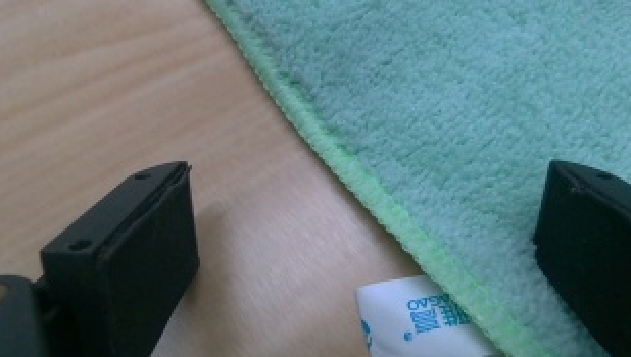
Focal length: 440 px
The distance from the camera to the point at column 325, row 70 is 107 millimeters.
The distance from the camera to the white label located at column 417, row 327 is 94 millimeters.
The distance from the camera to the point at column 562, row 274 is 81 millimeters.
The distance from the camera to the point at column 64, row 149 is 116 millimeters.
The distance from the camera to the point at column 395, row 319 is 95 millimeters.
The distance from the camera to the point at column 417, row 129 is 99 millimeters.
